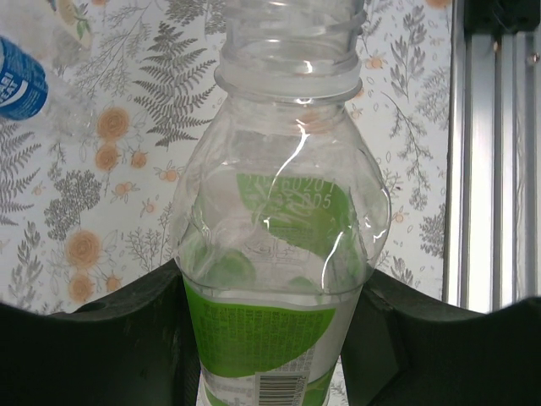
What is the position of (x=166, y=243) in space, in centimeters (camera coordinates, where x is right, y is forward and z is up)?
(-10.8, 35.5, -4.2)

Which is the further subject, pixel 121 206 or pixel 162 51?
pixel 162 51

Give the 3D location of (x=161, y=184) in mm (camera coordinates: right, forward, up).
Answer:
(-117, 366, 21)

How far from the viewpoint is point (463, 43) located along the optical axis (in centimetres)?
35.4

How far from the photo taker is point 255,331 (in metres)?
0.085

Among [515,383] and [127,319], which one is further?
[127,319]

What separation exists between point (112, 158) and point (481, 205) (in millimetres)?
398

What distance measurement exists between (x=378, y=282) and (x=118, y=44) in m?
0.432

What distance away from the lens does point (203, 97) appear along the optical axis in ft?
1.235

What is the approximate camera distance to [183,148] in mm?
370

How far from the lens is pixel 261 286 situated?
8.1 centimetres

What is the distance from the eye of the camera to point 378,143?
0.347 metres

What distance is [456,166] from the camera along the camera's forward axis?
33.5 centimetres

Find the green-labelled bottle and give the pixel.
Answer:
(279,255)

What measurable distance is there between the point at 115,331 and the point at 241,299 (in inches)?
1.19

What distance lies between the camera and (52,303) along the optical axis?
359 mm

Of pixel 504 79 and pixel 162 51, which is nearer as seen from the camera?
pixel 504 79

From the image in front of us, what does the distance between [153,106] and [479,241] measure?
37.7cm
